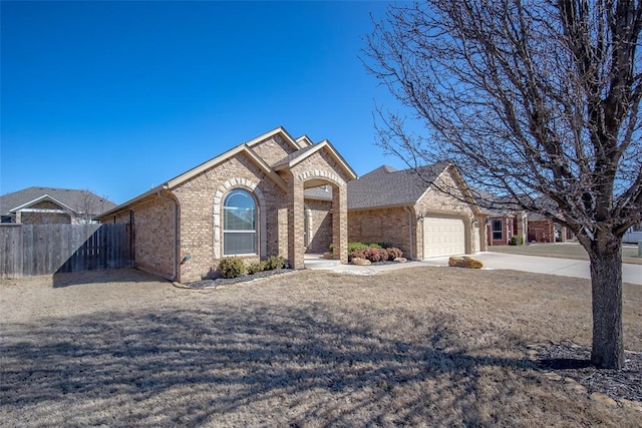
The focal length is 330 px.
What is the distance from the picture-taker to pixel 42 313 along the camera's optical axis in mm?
7363

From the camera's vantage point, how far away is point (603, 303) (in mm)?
4238

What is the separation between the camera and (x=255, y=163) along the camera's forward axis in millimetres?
11914

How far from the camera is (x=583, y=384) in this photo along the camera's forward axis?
384 cm

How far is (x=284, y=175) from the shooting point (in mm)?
12633

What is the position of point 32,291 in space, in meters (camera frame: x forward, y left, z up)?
(10.16, 8.79, -2.35)

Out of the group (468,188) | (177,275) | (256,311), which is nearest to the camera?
(468,188)

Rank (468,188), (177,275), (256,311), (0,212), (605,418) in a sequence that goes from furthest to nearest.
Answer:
(0,212), (177,275), (256,311), (468,188), (605,418)

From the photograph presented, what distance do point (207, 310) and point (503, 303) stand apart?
6.84 metres

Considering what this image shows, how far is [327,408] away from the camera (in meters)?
3.39

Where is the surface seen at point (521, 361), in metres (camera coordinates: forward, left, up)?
(4.55, -2.73, -2.01)

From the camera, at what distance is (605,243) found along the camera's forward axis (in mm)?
4086

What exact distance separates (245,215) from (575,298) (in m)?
9.97

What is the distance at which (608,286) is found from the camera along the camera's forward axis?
4.20 m

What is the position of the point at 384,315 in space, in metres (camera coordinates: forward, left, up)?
(6.80, -1.30, -2.06)

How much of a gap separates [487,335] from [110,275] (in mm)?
12802

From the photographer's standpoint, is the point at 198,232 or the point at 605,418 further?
the point at 198,232

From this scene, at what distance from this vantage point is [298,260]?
1228cm

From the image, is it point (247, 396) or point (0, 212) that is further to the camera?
point (0, 212)

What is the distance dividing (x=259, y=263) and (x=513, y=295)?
783 cm

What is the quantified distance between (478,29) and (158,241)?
37.8 feet

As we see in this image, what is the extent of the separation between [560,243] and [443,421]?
134 ft

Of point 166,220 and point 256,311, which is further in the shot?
point 166,220
